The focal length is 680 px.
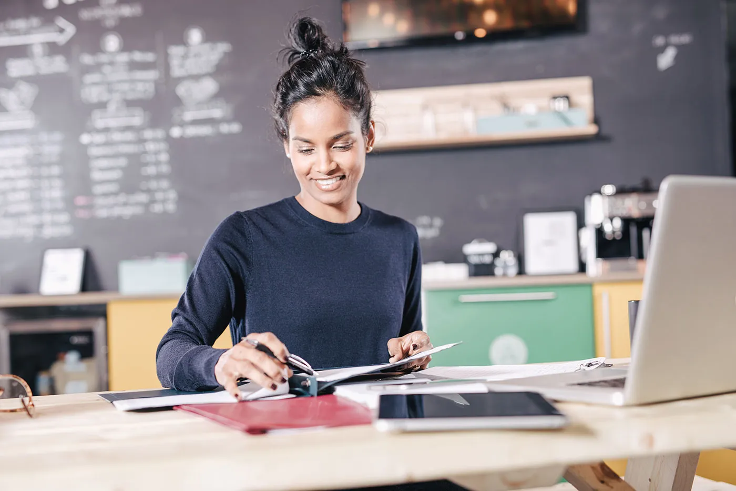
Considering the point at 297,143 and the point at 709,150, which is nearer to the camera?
the point at 297,143

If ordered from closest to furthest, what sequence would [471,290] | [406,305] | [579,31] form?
[406,305] < [471,290] < [579,31]

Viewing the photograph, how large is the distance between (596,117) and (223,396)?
304 centimetres

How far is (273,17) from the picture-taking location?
366 centimetres

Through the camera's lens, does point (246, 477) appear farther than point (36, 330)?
No

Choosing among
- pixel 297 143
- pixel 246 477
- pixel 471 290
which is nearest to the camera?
pixel 246 477

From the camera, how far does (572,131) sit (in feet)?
11.0

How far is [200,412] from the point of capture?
807mm

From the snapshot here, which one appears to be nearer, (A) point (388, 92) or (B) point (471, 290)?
(B) point (471, 290)

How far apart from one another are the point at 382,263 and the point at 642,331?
93cm

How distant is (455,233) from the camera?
3.56 meters

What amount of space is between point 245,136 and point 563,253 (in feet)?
5.79

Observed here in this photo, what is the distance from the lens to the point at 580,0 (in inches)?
139

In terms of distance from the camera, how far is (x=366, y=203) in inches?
142

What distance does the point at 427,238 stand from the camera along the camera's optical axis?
11.7 ft

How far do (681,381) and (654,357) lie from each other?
0.08 meters

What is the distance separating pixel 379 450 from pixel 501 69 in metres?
3.23

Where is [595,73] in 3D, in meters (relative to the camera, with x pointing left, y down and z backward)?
(-1.17, -0.88, -3.51)

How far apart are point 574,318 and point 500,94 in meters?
1.25

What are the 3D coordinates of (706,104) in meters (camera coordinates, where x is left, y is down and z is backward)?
(-1.71, -0.71, -3.45)

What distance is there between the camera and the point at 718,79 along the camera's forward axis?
343 centimetres

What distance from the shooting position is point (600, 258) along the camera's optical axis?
124 inches

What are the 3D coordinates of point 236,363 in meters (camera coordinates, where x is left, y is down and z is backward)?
(0.17, 0.15, -0.89)
